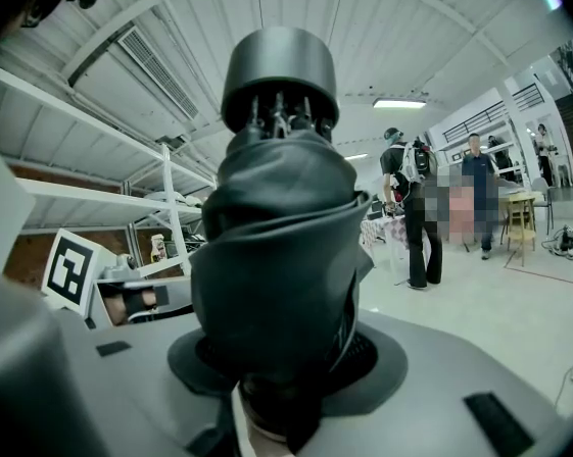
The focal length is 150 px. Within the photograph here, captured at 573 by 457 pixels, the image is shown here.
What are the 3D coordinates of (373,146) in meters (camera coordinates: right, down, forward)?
(2.859, -2.739, 4.346)

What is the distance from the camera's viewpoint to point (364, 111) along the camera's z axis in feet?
8.336

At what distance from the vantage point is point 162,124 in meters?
1.346

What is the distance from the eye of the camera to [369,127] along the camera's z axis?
3168 millimetres

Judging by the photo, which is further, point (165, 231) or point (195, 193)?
point (195, 193)

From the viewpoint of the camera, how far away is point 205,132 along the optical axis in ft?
6.803

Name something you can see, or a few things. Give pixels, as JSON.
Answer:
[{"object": "folded black umbrella", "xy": [272, 227]}]

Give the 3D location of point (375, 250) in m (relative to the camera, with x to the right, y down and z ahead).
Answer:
(1.936, 0.479, 3.058)

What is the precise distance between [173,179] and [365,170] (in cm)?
563.8

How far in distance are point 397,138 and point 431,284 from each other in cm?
167.7

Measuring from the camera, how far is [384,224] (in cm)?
152.8

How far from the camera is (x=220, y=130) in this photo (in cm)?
205.2

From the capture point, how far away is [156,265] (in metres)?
0.827

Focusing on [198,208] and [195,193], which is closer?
[198,208]

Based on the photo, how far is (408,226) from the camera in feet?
4.391

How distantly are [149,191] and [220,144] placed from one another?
175.5 centimetres

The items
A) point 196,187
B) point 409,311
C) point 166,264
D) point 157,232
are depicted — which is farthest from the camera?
point 196,187

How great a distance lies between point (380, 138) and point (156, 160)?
531.8cm
